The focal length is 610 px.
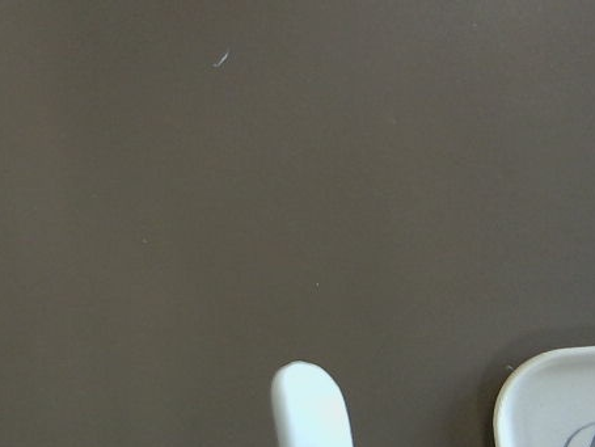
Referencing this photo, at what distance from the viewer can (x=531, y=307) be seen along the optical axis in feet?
0.93

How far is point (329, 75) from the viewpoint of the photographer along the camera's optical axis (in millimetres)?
306

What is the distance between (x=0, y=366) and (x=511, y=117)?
0.30 metres

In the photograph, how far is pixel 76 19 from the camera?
1.085 ft

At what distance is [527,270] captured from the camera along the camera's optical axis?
0.29 metres

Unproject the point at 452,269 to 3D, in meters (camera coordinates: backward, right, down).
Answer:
(-0.292, 0.074, 0.022)

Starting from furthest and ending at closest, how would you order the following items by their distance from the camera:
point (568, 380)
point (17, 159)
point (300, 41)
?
point (17, 159)
point (300, 41)
point (568, 380)

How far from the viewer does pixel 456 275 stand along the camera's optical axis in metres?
0.29

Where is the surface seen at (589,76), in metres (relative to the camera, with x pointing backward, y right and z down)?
(-0.286, 0.133, -0.067)

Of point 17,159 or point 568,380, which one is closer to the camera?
point 568,380

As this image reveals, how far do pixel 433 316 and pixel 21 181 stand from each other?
23.2cm

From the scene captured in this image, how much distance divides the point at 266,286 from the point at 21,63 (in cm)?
18.7

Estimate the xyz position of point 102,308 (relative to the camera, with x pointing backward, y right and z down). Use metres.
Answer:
(-0.320, -0.105, 0.046)

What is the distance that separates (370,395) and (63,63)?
0.24 meters

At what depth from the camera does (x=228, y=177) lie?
1.023ft

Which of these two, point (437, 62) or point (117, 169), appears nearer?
point (437, 62)

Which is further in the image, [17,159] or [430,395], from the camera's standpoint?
[17,159]

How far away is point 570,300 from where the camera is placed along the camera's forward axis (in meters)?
0.28

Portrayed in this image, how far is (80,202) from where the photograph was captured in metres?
0.33

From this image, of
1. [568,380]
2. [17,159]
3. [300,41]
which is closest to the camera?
[568,380]

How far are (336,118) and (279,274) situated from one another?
0.08 m

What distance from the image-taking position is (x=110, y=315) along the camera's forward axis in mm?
319

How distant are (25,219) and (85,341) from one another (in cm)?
7.6
